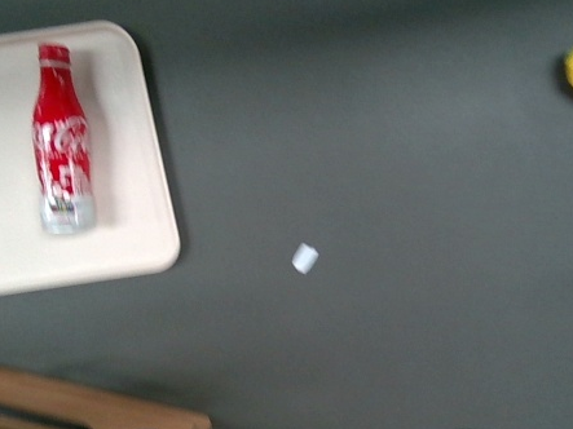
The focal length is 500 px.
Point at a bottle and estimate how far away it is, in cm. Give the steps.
Position in the image: (60, 123)
Opposite edges: (52, 44), (69, 232)
Span in the image = sqrt((69 - 52)**2 + (232 - 44)**2) = 189 px
Actual span ~ 19.2 cm
Distance from the camera = focal length * actual span / span in the image = 500 * 19.2 / 189 = 50.8 cm
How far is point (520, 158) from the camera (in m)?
0.571
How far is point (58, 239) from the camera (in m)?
0.564
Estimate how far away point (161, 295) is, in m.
0.586
